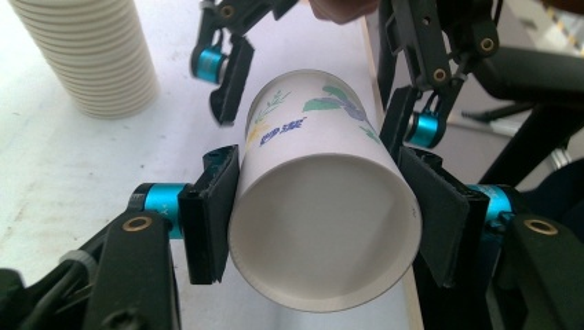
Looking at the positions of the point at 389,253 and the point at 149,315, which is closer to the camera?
the point at 149,315

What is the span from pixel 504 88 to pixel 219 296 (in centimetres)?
32.1

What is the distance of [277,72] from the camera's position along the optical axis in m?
0.322

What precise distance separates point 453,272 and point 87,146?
0.264 m

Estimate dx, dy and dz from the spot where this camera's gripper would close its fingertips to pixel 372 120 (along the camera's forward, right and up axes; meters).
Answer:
(0.187, 0.071, 0.052)

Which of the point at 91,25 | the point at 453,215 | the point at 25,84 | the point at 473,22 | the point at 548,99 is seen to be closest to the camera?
the point at 453,215

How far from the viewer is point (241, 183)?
8.6 cm

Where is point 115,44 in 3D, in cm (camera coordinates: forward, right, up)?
(21.3, -12.7, 8.7)

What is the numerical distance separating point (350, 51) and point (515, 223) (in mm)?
338

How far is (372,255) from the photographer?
3.38 inches

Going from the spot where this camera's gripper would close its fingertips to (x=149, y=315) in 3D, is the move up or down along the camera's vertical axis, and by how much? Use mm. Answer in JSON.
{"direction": "down", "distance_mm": 17}

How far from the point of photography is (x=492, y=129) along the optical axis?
3.362ft

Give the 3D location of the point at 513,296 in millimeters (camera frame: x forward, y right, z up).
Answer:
(69, 51, -31)

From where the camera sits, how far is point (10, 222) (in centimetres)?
19.6

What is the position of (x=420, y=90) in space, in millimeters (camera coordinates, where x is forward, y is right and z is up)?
(135, 58, 34)

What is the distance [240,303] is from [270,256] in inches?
4.65

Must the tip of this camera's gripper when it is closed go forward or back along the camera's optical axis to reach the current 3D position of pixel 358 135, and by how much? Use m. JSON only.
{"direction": "back", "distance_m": 0.027}

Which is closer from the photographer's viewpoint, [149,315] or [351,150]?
[149,315]

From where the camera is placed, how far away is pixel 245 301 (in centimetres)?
18.6

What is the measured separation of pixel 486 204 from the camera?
7.2cm

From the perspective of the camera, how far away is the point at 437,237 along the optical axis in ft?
0.271

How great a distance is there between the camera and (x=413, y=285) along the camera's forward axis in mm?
205

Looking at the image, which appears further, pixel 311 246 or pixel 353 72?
pixel 353 72

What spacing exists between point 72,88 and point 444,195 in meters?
0.271

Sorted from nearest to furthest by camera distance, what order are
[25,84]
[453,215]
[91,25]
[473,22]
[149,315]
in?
[149,315], [453,215], [473,22], [91,25], [25,84]

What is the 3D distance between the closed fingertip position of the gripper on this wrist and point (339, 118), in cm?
3.1

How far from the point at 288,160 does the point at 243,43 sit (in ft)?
0.288
